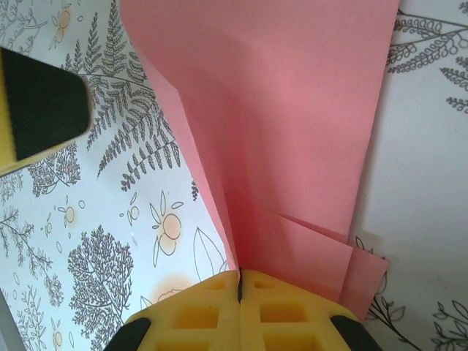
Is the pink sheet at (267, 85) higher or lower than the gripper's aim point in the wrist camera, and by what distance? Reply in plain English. 0.059 m up in the tool frame.
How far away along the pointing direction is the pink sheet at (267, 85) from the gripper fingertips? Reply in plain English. Something like 0.027 m.
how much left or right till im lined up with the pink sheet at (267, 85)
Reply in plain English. 0.009 m to the right or so.
